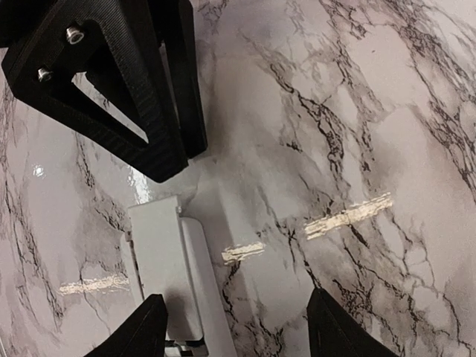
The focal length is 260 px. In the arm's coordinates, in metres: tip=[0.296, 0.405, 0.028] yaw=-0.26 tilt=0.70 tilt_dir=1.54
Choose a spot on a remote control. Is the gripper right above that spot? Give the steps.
Remote control: pixel (169, 264)
Where the gripper would land: (244, 294)
Error right in the image ≈ -0.028 m
Error up in the image ≈ 0.015 m
Image right, in the arm's axes = (cos(yaw), sin(yaw)) = (cos(-0.26), sin(-0.26)) = (0.966, -0.257)
Image up, in the arm's axes = (-sin(yaw), cos(yaw)) = (0.257, 0.966)
Move = error right × image right + error up × image up = -0.028 × (0.966, -0.257) + 0.015 × (0.257, 0.966) = (-0.023, 0.022) m
Target = tip + move = (0.296, 0.405) + (-0.023, 0.022) = (0.273, 0.427) m
Length of the move = √((-0.023)² + 0.022²) = 0.032 m
Lined up (within 0.02 m)? 0.032 ≥ 0.02, so no
